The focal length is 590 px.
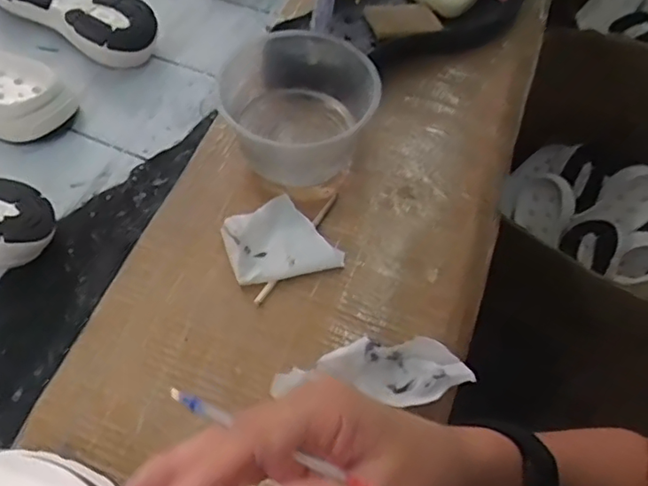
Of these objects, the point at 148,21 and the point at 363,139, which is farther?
the point at 148,21

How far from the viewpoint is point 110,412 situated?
1.329 feet

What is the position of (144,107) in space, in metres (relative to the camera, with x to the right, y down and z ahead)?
(-0.190, -0.144, 0.615)

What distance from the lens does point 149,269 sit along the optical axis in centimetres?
46.9

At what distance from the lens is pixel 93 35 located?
610 mm

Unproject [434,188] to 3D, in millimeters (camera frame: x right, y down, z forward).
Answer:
(99, -49, 536)

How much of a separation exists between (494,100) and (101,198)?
40.0 centimetres

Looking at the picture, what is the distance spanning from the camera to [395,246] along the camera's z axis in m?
0.500

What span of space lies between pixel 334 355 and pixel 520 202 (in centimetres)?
71.0

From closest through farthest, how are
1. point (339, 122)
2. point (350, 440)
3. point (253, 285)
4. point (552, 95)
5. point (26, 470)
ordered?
point (350, 440), point (26, 470), point (253, 285), point (339, 122), point (552, 95)

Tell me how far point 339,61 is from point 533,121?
2.341 feet

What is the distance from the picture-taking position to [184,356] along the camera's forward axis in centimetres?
43.2

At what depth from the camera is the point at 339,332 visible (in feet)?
1.483

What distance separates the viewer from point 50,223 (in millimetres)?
493

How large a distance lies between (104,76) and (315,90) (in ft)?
0.802

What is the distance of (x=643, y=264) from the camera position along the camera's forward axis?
1.022 m

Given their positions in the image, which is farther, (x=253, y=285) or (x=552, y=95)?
(x=552, y=95)

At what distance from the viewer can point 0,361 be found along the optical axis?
1.470 ft

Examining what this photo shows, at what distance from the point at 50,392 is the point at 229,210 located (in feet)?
0.657

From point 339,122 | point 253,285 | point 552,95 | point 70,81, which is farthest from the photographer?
point 552,95

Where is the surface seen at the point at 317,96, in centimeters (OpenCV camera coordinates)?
(-0.6, -13.7, 54.9)

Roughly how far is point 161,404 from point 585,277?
1.757ft
